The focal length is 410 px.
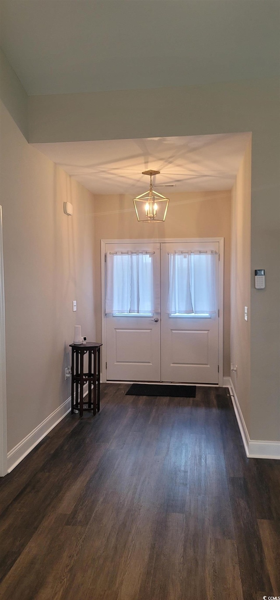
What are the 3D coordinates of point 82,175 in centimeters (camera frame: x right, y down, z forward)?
(-64, -139, 457)

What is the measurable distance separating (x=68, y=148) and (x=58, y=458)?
2.64 meters

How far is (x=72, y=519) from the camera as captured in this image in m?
2.48

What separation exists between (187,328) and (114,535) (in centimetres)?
346

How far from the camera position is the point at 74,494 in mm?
2760

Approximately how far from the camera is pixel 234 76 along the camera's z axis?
317 cm

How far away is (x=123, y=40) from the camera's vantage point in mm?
2945

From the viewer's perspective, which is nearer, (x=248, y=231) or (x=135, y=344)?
(x=248, y=231)

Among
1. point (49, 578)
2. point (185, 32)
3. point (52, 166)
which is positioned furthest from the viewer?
point (52, 166)

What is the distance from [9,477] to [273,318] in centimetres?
232

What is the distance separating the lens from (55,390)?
4152 millimetres

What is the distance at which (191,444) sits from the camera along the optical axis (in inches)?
142

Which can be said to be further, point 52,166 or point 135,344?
point 135,344

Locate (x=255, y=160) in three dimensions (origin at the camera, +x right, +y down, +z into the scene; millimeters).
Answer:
(906, -1095, 3225)

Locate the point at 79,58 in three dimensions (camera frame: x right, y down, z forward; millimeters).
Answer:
(-458, -1825, 3105)

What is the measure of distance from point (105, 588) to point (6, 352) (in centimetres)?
170

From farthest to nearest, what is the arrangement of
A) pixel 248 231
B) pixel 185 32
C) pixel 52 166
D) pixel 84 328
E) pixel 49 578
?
1. pixel 84 328
2. pixel 52 166
3. pixel 248 231
4. pixel 185 32
5. pixel 49 578

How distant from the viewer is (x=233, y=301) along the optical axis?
16.5 feet

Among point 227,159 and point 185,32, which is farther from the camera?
point 227,159

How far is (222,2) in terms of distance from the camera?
2670mm

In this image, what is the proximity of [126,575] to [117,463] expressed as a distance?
1227mm

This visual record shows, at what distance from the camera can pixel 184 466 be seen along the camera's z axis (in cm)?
319

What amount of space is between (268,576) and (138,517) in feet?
2.68
